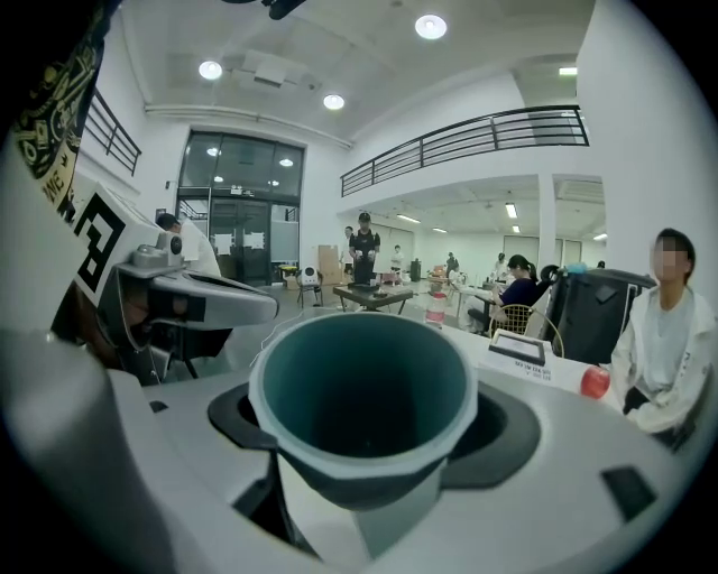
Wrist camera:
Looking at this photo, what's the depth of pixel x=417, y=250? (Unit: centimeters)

686.1

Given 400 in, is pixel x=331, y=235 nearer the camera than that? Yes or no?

yes

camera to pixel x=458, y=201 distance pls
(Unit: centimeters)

332.9

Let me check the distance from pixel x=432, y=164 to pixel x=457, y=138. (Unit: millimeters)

720

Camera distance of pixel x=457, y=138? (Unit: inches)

92.5

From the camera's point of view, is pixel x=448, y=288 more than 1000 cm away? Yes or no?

no

